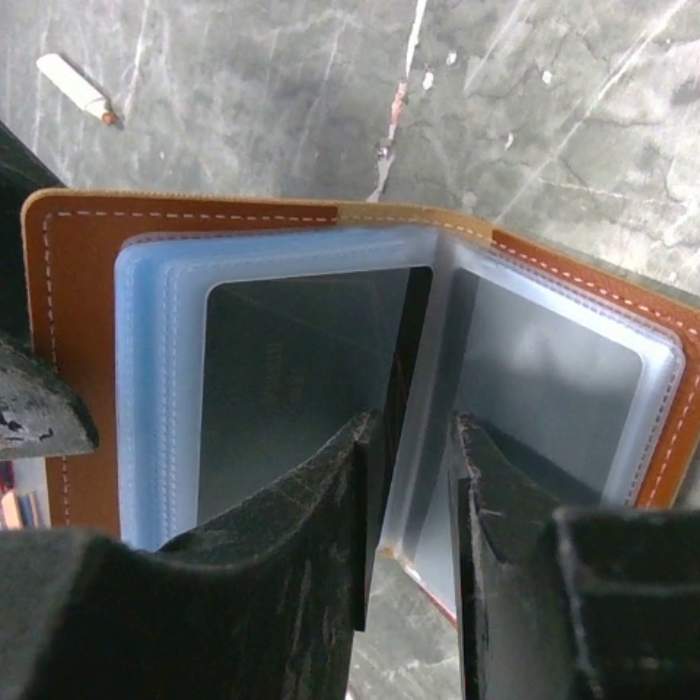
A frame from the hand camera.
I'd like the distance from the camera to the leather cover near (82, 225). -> approximately 11.2 cm
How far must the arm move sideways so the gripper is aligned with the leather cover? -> left by 5.8 cm
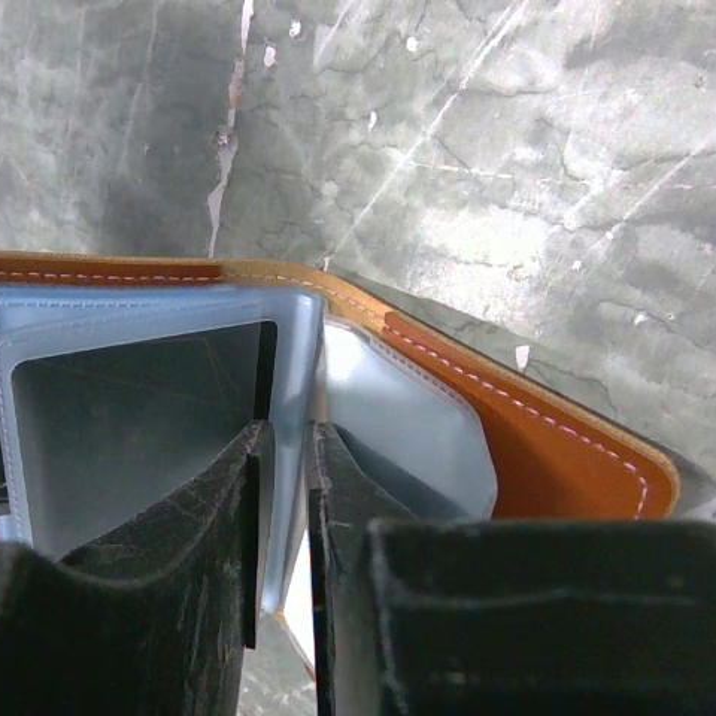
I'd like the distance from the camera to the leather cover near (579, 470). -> approximately 10.6 cm
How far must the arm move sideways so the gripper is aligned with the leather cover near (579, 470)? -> right by 5.0 cm
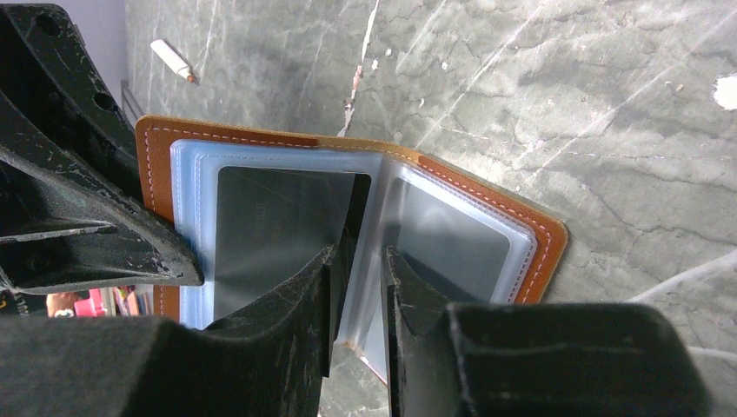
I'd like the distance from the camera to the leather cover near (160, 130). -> approximately 11.3 cm
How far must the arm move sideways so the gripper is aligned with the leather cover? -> left by 5.9 cm
